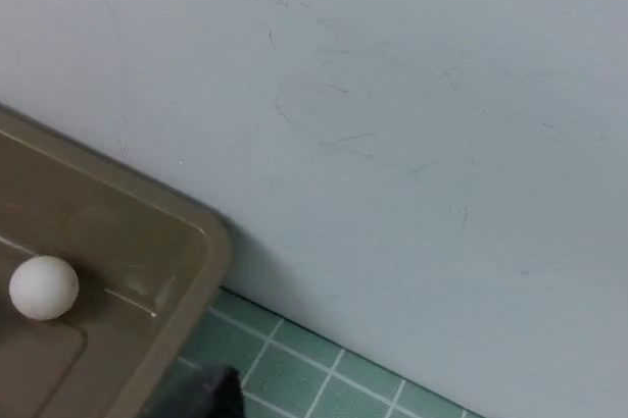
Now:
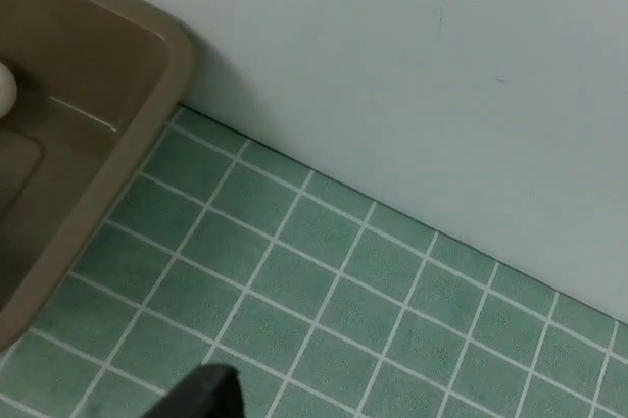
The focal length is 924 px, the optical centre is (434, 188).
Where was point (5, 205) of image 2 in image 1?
[46, 396]
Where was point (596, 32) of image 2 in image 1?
[613, 236]
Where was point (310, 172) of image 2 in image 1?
[341, 351]
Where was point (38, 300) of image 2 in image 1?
out of view
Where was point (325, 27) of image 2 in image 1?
[355, 223]
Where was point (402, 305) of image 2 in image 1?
out of view
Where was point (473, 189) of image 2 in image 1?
[500, 372]
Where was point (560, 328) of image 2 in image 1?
out of view
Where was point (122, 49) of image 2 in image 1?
[164, 242]
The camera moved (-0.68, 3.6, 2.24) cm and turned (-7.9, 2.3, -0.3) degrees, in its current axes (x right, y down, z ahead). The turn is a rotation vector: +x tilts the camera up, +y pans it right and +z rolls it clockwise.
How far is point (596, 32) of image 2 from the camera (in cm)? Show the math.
In image 1: (613, 236)
Lens distortion: small
Corrected for the turn = (613, 236) rotated by (7.9, -2.3, 0.3) degrees = (575, 109)
Parallax in y = 109 - 32 = 77 px
Pixels from centre = 109 - 188 = -79 px
Depth = (focal length · move down - pixels from centre · move ahead) / parallax = (924 · 3.6 - (-79) · 2.24) / 77 = (3326.4 - (-176.96)) / 77 = 3503.36 / 77 = 45.5 cm
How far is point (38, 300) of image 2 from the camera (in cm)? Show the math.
In image 1: out of view, so can't triangulate
Depth by eye ≈ 44.5 cm
